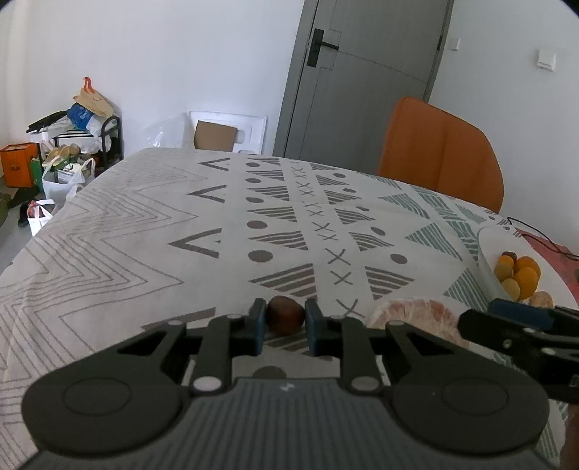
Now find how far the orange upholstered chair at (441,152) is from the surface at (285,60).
Just about 1056 mm.
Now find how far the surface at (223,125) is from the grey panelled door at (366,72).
Just about 893 mm.
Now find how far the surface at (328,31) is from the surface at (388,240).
Just about 1462 mm.
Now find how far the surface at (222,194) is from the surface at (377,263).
Just about 173 mm.
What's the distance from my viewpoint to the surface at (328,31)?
Around 1140 mm.
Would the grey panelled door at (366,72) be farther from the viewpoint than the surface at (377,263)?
Yes
